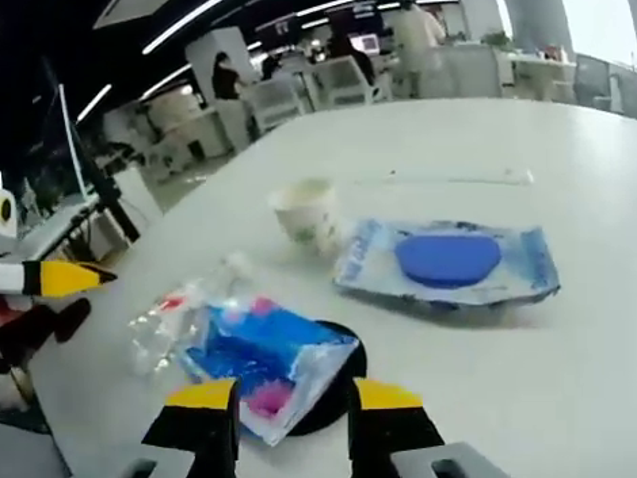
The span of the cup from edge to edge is 0.060 m.
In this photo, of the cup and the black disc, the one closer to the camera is the black disc.
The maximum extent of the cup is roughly 0.091 m.
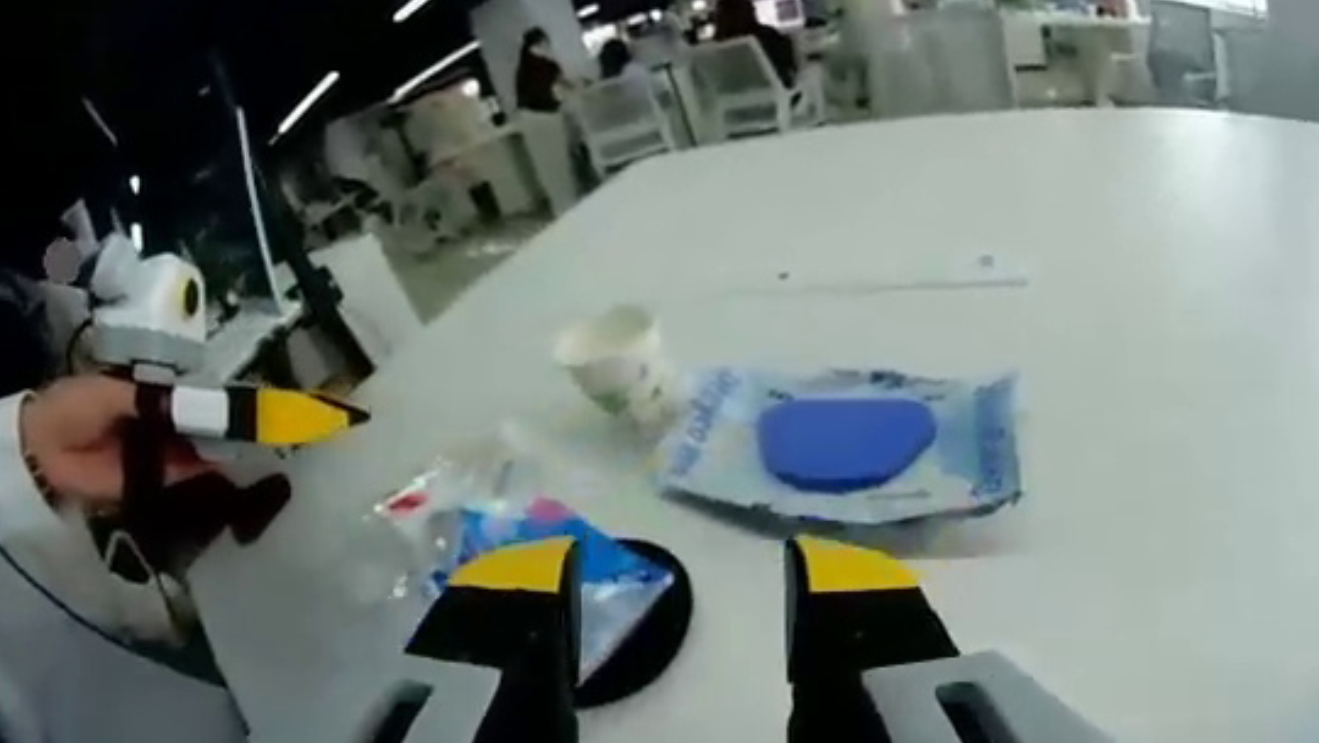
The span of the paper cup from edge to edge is 0.057 m.
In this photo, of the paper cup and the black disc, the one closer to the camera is the black disc.
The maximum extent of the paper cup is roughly 0.081 m.
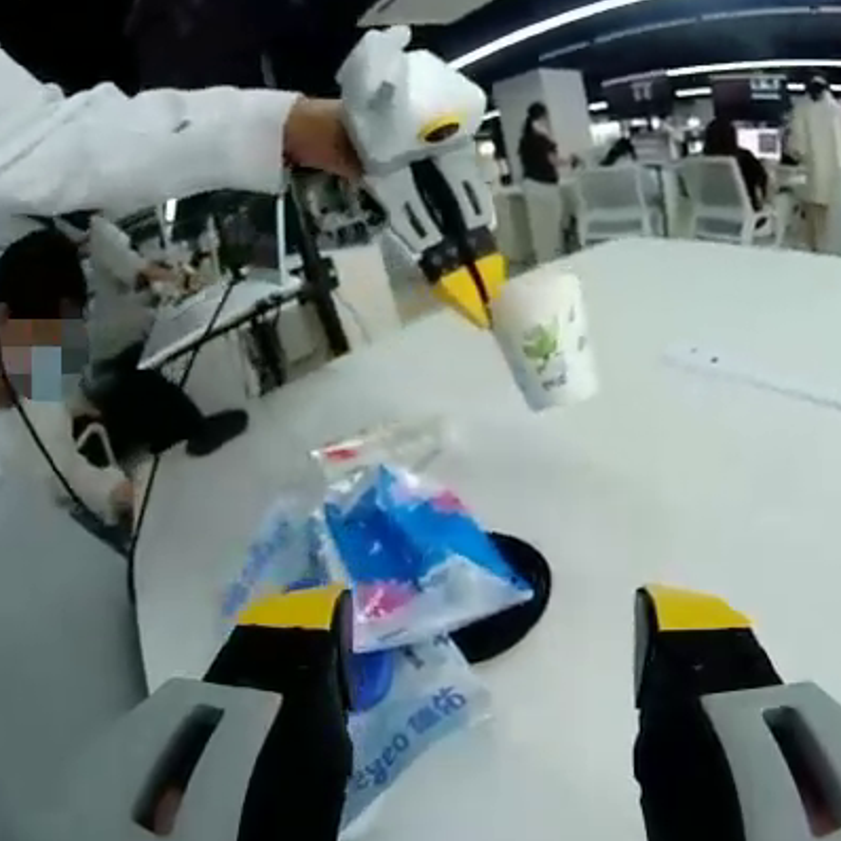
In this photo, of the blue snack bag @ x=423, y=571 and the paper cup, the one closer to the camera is the blue snack bag.
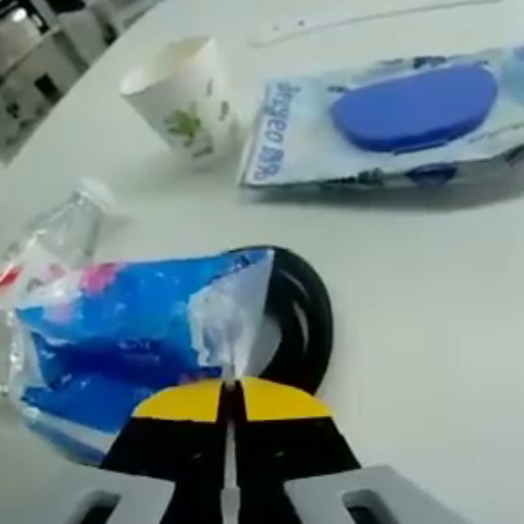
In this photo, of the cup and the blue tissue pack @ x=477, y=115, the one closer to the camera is the blue tissue pack.
